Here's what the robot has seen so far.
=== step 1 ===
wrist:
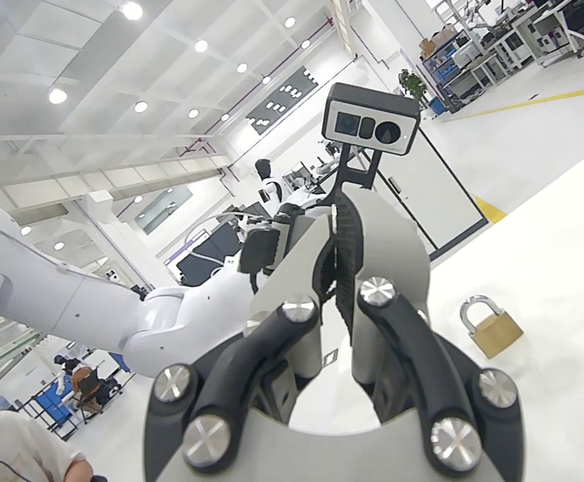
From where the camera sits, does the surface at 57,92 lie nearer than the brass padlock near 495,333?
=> No
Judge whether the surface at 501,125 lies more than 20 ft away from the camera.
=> No
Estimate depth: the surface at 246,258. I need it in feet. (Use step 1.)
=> The surface at 246,258 sits about 0.7 ft away.
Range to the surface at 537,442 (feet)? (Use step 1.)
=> Estimated at 0.8 ft.
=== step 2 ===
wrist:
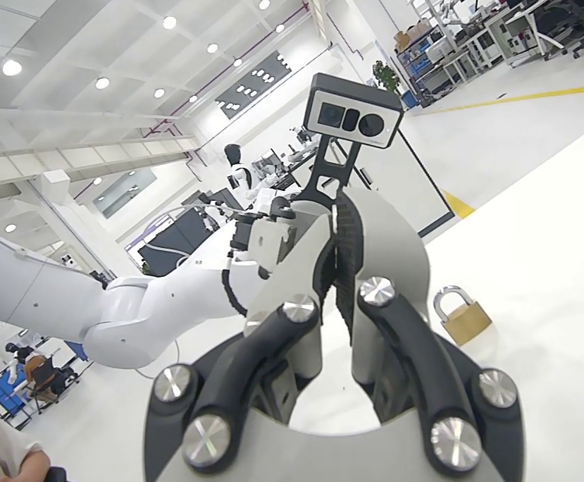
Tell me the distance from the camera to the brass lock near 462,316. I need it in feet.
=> The depth is 1.1 ft.
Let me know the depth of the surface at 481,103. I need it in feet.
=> I'd estimate 12.2 ft.
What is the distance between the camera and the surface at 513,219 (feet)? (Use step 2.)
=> 1.5 ft.
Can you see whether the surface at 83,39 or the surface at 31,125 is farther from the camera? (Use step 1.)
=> The surface at 31,125 is the more distant one.
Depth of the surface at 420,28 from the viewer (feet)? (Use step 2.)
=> The surface at 420,28 sits about 14.9 ft away.
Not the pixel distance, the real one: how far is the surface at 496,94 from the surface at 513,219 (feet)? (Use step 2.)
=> About 13.6 ft, straight-line.
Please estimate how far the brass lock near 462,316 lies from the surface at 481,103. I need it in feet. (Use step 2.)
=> It's about 14.3 ft.
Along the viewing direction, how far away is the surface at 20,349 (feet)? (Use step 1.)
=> 15.9 ft, roughly.
